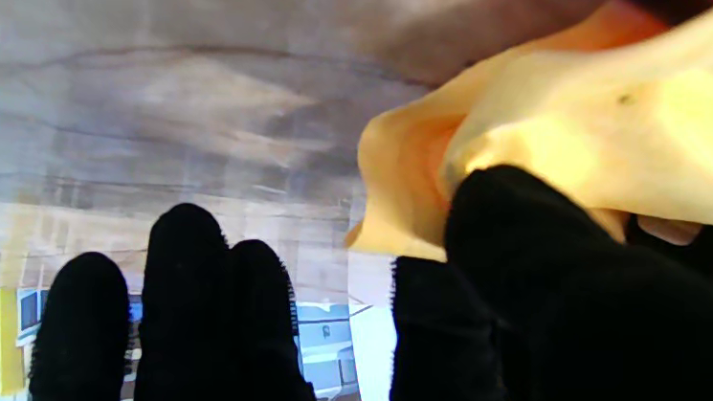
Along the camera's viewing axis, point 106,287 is 0.108 m out.
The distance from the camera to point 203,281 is 0.102 m.
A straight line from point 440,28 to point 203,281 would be 0.064 m long.
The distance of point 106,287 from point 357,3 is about 0.078 m.
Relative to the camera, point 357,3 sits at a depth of 0.082 m.
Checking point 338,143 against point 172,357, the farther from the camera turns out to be point 338,143.
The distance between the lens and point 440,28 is 0.090 m.
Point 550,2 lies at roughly 0.087 m from the camera.
